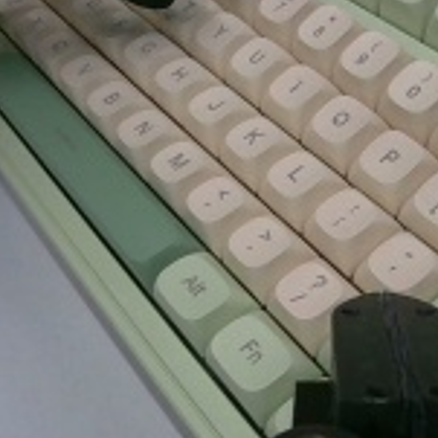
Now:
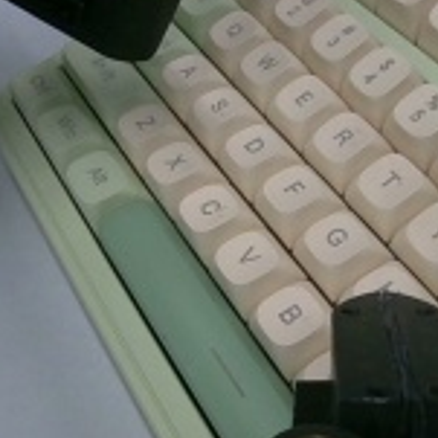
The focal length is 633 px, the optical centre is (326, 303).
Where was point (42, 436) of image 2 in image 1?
out of view
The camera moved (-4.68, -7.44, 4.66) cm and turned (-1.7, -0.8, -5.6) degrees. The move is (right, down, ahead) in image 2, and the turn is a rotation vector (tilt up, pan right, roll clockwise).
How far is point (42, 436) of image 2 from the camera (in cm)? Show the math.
Match in image 1: out of view, so can't triangulate
Estimated depth ≈ 16.4 cm
